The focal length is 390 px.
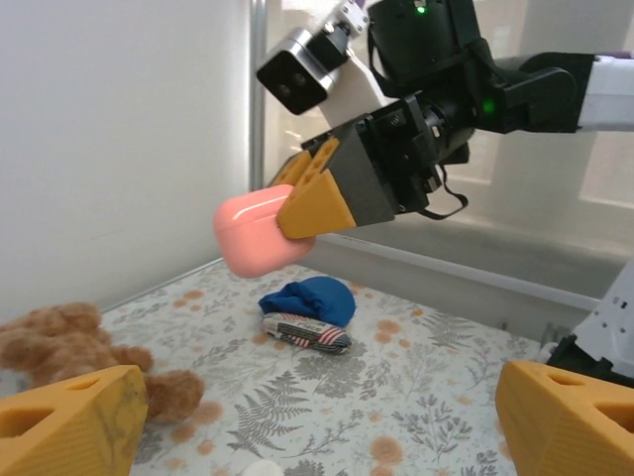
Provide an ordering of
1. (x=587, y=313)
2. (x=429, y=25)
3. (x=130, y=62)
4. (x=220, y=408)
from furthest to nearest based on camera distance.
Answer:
(x=587, y=313) > (x=130, y=62) > (x=220, y=408) > (x=429, y=25)

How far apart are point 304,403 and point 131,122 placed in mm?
594

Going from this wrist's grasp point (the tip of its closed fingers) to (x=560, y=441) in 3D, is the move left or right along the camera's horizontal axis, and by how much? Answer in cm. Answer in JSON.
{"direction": "right", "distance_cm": 4.4}

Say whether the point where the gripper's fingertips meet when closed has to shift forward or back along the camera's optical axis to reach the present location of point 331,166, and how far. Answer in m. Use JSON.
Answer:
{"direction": "forward", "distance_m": 0.114}

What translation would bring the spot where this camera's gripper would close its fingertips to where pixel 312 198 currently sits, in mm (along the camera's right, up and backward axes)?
(-2, 56, -114)

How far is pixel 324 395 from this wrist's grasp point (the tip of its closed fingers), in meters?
0.507

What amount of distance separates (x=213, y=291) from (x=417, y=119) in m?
0.687

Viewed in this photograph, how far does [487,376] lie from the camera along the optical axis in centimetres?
62.1

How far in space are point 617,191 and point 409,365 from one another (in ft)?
1.627

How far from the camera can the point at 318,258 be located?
3.521 feet

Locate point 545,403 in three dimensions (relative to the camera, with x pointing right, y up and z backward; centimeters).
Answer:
(4.6, -3.2, -7.6)

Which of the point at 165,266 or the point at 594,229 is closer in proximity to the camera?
the point at 594,229

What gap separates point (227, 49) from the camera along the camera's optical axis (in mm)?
888

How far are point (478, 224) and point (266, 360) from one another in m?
0.532

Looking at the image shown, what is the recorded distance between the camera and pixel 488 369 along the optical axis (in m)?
0.637

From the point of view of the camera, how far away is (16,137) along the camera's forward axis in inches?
23.21

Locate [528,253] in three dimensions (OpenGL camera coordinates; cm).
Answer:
(44.6, -3.1, -80.1)

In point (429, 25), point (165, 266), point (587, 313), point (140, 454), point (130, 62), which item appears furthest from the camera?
point (165, 266)

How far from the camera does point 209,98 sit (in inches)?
34.67

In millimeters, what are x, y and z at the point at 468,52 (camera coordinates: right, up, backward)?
(112, 134, -279)

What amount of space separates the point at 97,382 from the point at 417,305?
0.792 meters

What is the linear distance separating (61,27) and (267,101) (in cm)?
47.3

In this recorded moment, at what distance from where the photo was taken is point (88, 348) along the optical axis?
51.0 centimetres

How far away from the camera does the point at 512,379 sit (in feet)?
0.288

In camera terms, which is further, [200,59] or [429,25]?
[200,59]

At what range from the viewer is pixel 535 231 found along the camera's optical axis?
78.5 centimetres
